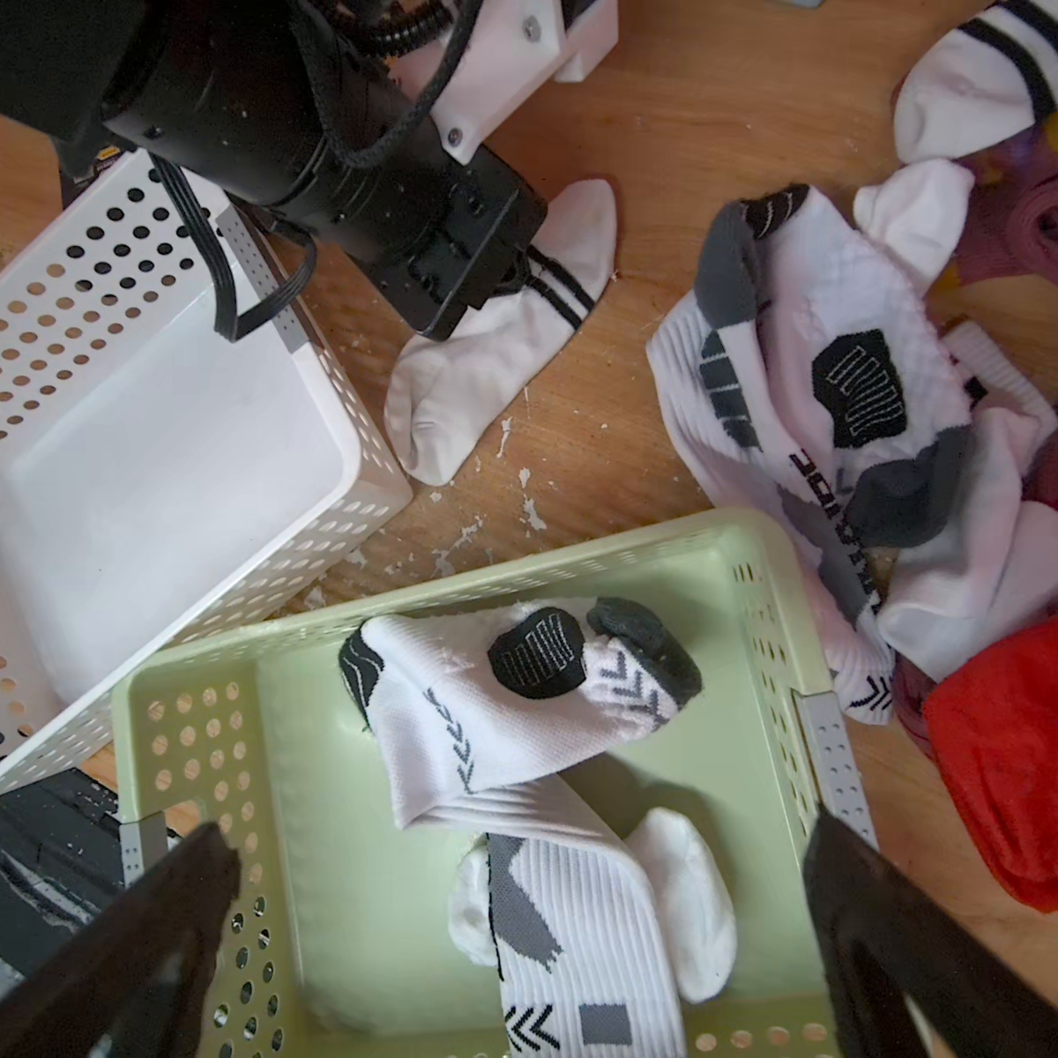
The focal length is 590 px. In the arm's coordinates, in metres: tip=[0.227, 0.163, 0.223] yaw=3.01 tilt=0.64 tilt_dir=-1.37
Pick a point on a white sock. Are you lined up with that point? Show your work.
White sock: at (912, 214)
Where the gripper would land, going straight down: (610, 701)
Gap right in the image ≈ 0.128 m
Gap up in the image ≈ 0.190 m
Image right, in the arm's axes = (cos(yaw), sin(yaw)) = (cos(3.01), sin(3.01)) = (-0.991, 0.131)
Image up, in the arm's axes = (-sin(yaw), cos(yaw)) = (-0.131, -0.991)
Move = gap right × image right + gap up × image up = 0.128 × (-0.991, 0.131) + 0.190 × (-0.131, -0.991) = (-0.152, -0.172) m
Target = tip + move = (0.227, 0.163) + (-0.152, -0.172) = (0.075, -0.009) m
Length of the move = √((-0.152)² + (-0.172)²) = 0.230 m
Lined up (within 0.02 m)? 0.230 ≥ 0.02, so no
